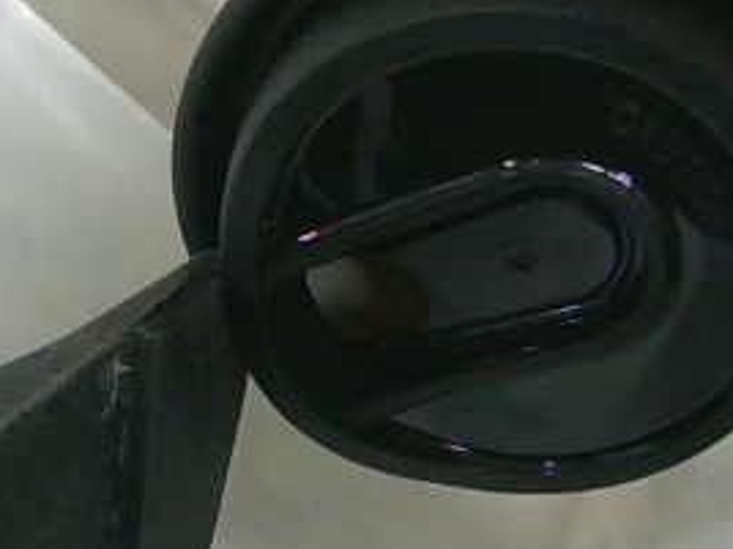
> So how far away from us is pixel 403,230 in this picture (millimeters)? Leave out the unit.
140
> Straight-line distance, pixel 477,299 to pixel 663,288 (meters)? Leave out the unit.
0.023
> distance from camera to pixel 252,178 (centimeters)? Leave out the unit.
13.7
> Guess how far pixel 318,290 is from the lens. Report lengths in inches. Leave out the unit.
5.9
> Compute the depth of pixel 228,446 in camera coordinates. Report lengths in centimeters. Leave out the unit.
14.8
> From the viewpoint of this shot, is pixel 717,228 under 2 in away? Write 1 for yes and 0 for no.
0
